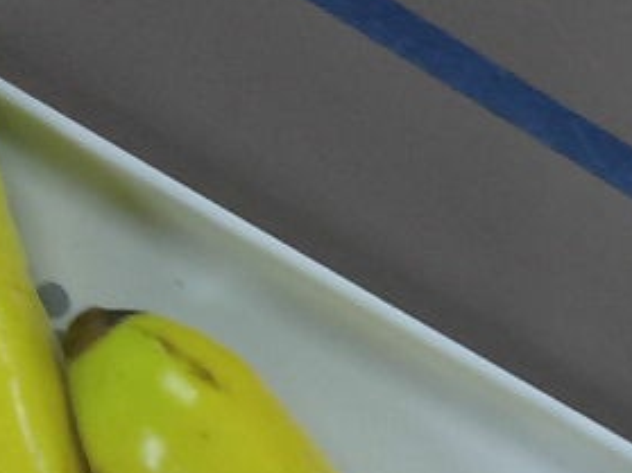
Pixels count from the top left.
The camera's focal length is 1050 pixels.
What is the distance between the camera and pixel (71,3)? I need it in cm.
23.9 centimetres
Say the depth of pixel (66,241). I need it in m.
0.230 metres
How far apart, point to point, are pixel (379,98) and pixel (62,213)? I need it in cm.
7.3 centimetres
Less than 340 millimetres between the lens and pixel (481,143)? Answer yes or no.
Yes
